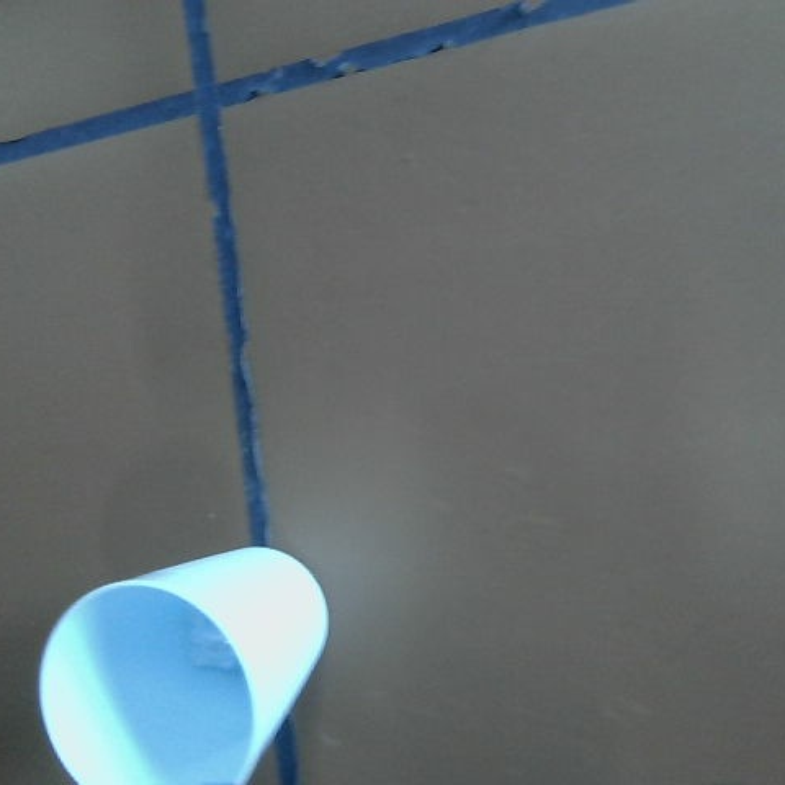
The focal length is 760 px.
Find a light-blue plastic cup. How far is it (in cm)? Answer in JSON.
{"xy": [177, 669], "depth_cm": 28.1}
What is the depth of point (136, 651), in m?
0.265
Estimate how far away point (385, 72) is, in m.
0.284
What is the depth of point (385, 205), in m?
0.287
